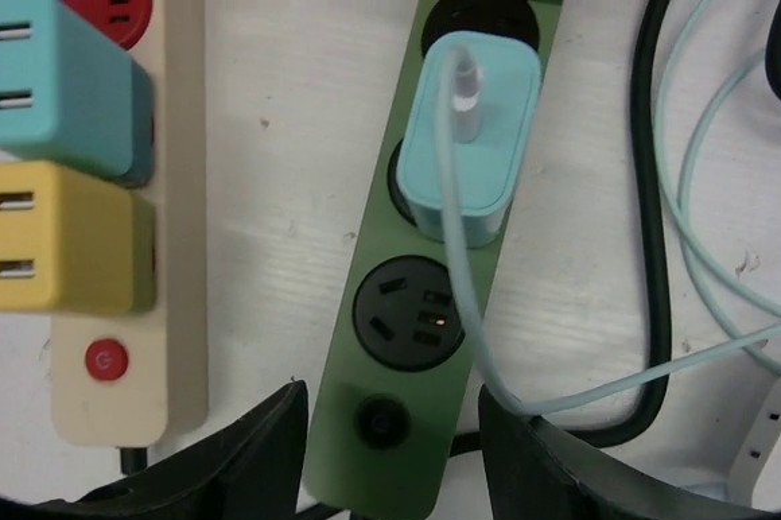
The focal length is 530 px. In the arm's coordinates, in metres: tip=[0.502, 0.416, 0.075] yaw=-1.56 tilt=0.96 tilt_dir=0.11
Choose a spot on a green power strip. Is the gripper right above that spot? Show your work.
Green power strip: pixel (420, 344)
Spot straight below the gripper: (400, 392)
Error right in the picture ≈ 0.006 m
Error up in the picture ≈ 0.015 m
Picture right, in the arm's axes = (cos(yaw), sin(yaw)) = (cos(-1.56), sin(-1.56)) = (0.011, -1.000)
Picture up, in the arm's axes = (-sin(yaw), cos(yaw)) = (1.000, 0.011)
Move = error right * picture right + error up * picture up = 0.006 * (0.011, -1.000) + 0.015 * (1.000, 0.011) = (0.015, -0.006) m
Goal = tip + move = (0.502, 0.416) + (0.015, -0.006) = (0.517, 0.410) m
Length of the move = sqrt(0.015^2 + (-0.006)^2) = 0.016 m
Lined up (within 0.02 m)? 0.016 < 0.02, so yes
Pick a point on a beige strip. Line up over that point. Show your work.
Beige strip: pixel (178, 202)
Spot straight below the gripper: (400, 392)
Error right in the picture ≈ -0.081 m
Error up in the picture ≈ 0.066 m
Picture right, in the arm's axes = (cos(yaw), sin(yaw)) = (cos(-1.56), sin(-1.56)) = (0.011, -1.000)
Picture up, in the arm's axes = (-sin(yaw), cos(yaw)) = (1.000, 0.011)
Move = error right * picture right + error up * picture up = -0.081 * (0.011, -1.000) + 0.066 * (1.000, 0.011) = (0.065, 0.082) m
Goal = tip + move = (0.502, 0.416) + (0.065, 0.082) = (0.567, 0.498) m
Length of the move = sqrt(0.065^2 + 0.082^2) = 0.105 m
Already lined up (within 0.02 m)? 0.105 >= 0.02, so no
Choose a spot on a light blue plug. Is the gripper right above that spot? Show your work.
Light blue plug: pixel (470, 135)
Spot straight below the gripper: (400, 392)
Error right in the picture ≈ 0.023 m
Error up in the picture ≈ 0.060 m
Picture right, in the arm's axes = (cos(yaw), sin(yaw)) = (cos(-1.56), sin(-1.56)) = (0.011, -1.000)
Picture up, in the arm's axes = (-sin(yaw), cos(yaw)) = (1.000, 0.011)
Move = error right * picture right + error up * picture up = 0.023 * (0.011, -1.000) + 0.060 * (1.000, 0.011) = (0.060, -0.022) m
Goal = tip + move = (0.502, 0.416) + (0.060, -0.022) = (0.562, 0.394) m
Length of the move = sqrt(0.060^2 + (-0.022)^2) = 0.064 m
Lined up (within 0.02 m)? 0.064 >= 0.02, so no
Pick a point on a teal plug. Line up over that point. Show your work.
Teal plug: pixel (50, 81)
Spot straight below the gripper: (400, 392)
Error right in the picture ≈ -0.086 m
Error up in the picture ≈ 0.081 m
Picture right, in the arm's axes = (cos(yaw), sin(yaw)) = (cos(-1.56), sin(-1.56)) = (0.011, -1.000)
Picture up, in the arm's axes = (-sin(yaw), cos(yaw)) = (1.000, 0.011)
Move = error right * picture right + error up * picture up = -0.086 * (0.011, -1.000) + 0.081 * (1.000, 0.011) = (0.080, 0.087) m
Goal = tip + move = (0.502, 0.416) + (0.080, 0.087) = (0.582, 0.503) m
Length of the move = sqrt(0.080^2 + 0.087^2) = 0.118 m
Already lined up (within 0.02 m)? 0.118 >= 0.02, so no
